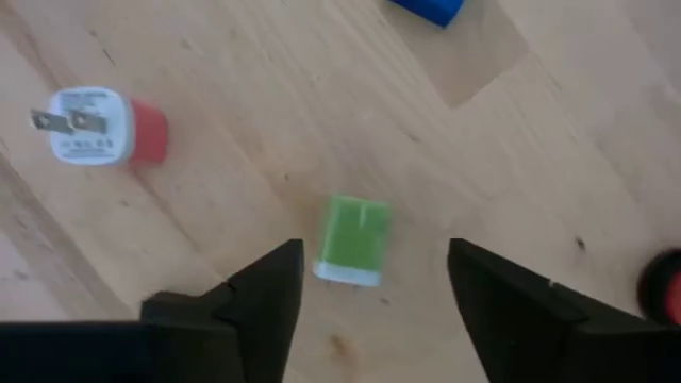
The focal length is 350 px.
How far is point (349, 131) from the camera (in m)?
0.169
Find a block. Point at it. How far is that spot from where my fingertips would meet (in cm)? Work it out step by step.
Where the fingertips would meet: at (375, 251), depth ≈ 10.9 cm
Block: at (348, 264), depth ≈ 14.6 cm
Ahead = object depth − fingertip depth = 14.6 − 10.9 = 3.7 cm
Right of the fingertips ≈ -0.8 cm
Down from the fingertips ≈ 1.2 cm
Straight-line distance = √(ahead² + right² + down²) = √(3.7² + (-0.8)² + 1.2²) = 4.0 cm
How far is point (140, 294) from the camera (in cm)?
17.3
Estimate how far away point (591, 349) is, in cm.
5.2
